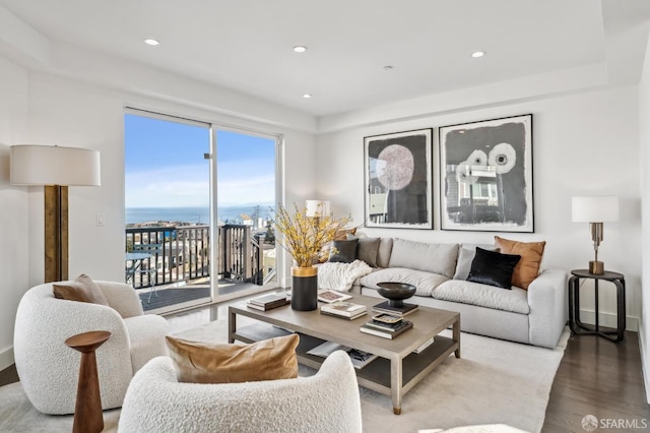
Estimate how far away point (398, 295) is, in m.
2.846
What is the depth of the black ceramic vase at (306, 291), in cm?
296.1
